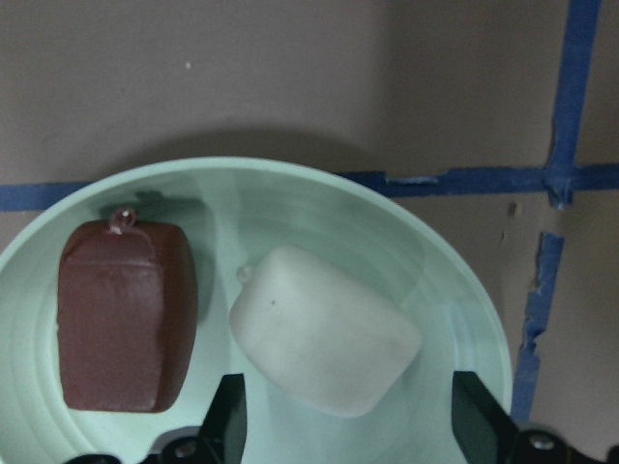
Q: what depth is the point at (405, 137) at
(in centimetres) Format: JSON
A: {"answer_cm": 16.2}
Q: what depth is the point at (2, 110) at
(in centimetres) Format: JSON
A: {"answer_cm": 15.8}
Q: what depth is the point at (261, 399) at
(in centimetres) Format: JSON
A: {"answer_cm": 20.4}
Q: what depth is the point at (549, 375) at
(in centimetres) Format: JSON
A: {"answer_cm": 20.3}
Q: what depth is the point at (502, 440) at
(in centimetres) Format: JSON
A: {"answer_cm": 11.2}
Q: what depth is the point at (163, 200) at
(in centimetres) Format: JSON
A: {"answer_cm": 16.0}
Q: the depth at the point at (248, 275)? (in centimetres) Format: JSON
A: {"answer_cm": 17.8}
